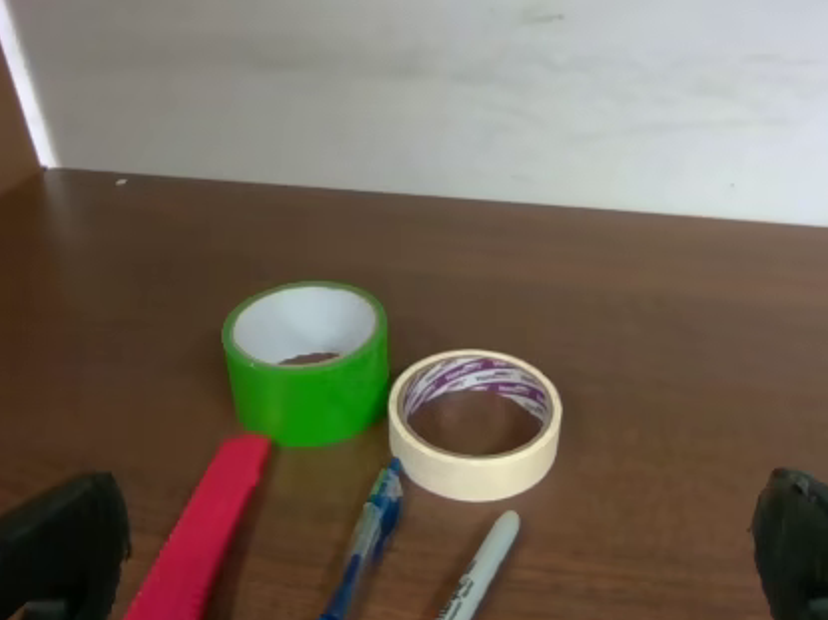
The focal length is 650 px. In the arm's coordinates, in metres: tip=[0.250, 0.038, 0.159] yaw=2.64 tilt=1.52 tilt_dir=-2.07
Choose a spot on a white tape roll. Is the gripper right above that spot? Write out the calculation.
White tape roll: at (475, 479)
Going straight down, the gripper lands: below the picture
Gap right in the picture ~ 0.015 m
Gap up in the picture ~ 0.152 m
Picture right, in the arm's axes = (cos(yaw), sin(yaw)) = (cos(2.64), sin(2.64)) = (-0.877, 0.481)
Picture up, in the arm's axes = (-sin(yaw), cos(yaw)) = (-0.481, -0.877)
Move = gap right * picture right + gap up * picture up = 0.015 * (-0.877, 0.481) + 0.152 * (-0.481, -0.877) = (-0.086, -0.126) m
Goal = tip + move = (0.250, 0.038) + (-0.086, -0.126) = (0.164, -0.088) m
Length of the move = sqrt((-0.086)**2 + (-0.126)**2) = 0.153 m
Lined up (within 0.02 m)? 0.153 >= 0.02, so no
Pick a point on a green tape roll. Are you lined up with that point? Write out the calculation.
Green tape roll: at (308, 399)
Going straight down, the gripper lands: below the picture
Gap right in the picture ~ -0.069 m
Gap up in the picture ~ 0.187 m
Picture right, in the arm's axes = (cos(yaw), sin(yaw)) = (cos(2.64), sin(2.64)) = (-0.877, 0.481)
Picture up, in the arm's axes = (-sin(yaw), cos(yaw)) = (-0.481, -0.877)
Move = gap right * picture right + gap up * picture up = -0.069 * (-0.877, 0.481) + 0.187 * (-0.481, -0.877) = (-0.029, -0.197) m
Goal = tip + move = (0.250, 0.038) + (-0.029, -0.197) = (0.221, -0.159) m
Length of the move = sqrt((-0.029)**2 + (-0.197)**2) = 0.199 m
Lined up (within 0.02 m)? 0.199 >= 0.02, so no
